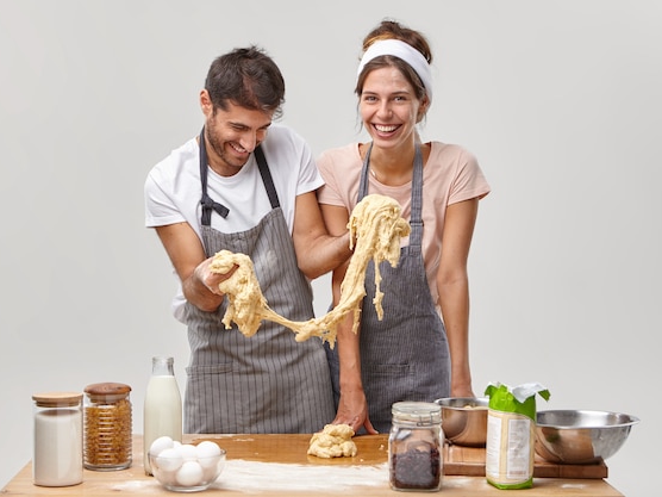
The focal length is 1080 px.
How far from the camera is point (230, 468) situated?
350 centimetres

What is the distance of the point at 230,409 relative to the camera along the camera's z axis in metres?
4.33

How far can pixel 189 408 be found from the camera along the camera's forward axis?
4388 mm

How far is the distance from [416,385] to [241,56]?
1495 mm

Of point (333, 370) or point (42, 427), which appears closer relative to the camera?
point (42, 427)

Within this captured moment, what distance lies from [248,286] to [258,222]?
2.45 ft

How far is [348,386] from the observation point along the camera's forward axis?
165 inches

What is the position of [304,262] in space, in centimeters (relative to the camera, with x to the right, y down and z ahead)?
(-11, 6, 430)

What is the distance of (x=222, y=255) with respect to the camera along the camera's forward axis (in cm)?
360

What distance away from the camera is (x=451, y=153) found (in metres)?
4.39

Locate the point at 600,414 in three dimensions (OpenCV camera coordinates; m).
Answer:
(0.90, 0.55, 3.59)

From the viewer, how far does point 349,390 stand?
420 centimetres

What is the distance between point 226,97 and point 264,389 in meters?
1.17

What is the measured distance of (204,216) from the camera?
4.26 meters

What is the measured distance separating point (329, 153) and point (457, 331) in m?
0.92

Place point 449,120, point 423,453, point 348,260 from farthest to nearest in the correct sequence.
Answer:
point 449,120 → point 348,260 → point 423,453

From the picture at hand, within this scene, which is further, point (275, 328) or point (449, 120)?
point (449, 120)

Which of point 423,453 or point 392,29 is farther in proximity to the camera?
point 392,29

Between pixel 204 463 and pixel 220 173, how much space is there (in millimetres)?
1449

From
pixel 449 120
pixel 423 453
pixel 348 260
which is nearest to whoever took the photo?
pixel 423 453

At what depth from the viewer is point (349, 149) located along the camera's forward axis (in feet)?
14.7

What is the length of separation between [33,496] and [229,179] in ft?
5.16

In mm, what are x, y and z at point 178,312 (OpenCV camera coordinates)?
(-640, 269, 4501)
